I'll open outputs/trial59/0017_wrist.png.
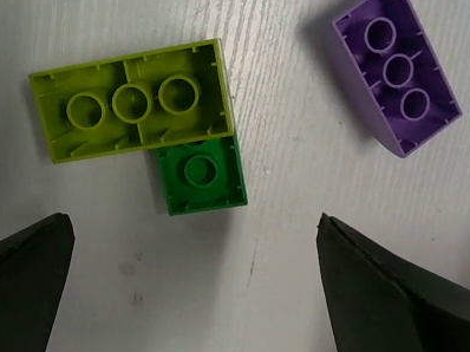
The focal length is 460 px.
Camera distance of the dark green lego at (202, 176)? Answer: 17.9 cm
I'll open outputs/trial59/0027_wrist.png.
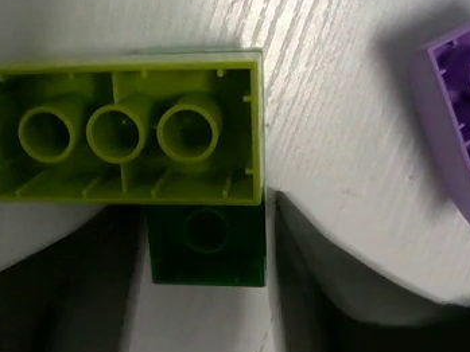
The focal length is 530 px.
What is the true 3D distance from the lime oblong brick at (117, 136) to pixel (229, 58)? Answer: 3.2 cm
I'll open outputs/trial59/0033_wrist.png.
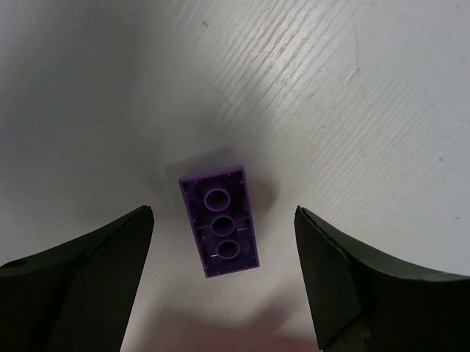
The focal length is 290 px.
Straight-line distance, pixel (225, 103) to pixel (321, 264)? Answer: 8.7 cm
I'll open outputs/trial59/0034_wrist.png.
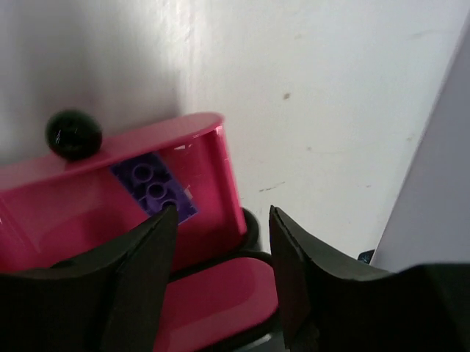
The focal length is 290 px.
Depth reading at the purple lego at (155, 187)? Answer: 19.8 cm
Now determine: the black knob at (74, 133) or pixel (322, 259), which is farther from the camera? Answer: the black knob at (74, 133)
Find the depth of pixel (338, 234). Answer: 43.6 cm
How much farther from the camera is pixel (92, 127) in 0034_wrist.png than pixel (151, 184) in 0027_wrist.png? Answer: 4.5 cm
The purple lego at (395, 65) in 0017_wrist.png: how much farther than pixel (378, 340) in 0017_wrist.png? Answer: 8.9 cm
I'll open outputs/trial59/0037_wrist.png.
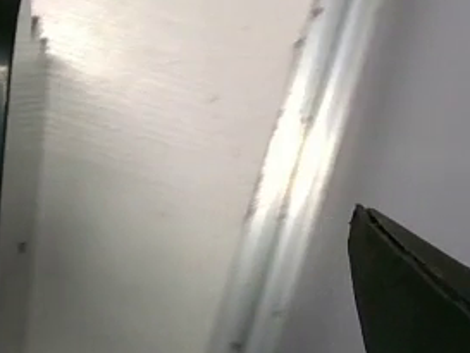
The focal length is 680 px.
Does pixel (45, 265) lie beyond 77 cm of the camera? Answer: no
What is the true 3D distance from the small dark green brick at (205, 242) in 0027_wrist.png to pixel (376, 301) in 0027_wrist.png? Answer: 7.2 cm
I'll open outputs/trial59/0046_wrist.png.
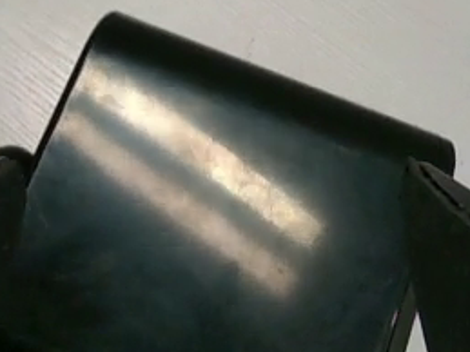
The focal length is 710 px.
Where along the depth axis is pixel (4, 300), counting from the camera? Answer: 31.7 cm
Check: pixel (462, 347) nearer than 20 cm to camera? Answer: yes
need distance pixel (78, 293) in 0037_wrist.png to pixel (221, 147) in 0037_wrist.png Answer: 11.8 cm
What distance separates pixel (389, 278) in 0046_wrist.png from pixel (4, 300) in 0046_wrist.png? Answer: 17.2 cm
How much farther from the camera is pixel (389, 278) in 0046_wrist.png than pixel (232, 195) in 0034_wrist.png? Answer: 12.5 cm
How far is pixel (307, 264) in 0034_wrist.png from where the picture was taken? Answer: 7.8 cm
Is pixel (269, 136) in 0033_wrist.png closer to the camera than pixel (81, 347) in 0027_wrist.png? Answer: no
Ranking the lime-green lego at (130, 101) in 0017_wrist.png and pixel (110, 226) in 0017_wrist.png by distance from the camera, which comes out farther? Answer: pixel (110, 226) in 0017_wrist.png
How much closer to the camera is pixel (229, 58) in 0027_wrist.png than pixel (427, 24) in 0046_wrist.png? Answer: 44.2 cm
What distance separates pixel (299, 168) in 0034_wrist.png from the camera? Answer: 34.5 cm
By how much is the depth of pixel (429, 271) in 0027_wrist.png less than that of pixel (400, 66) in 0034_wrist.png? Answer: 13.9 cm
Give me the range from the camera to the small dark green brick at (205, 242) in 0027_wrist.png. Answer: 14.3 cm
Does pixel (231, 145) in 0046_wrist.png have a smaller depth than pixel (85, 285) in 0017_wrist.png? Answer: no
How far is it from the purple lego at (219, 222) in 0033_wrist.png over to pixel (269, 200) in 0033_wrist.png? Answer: 3.5 cm
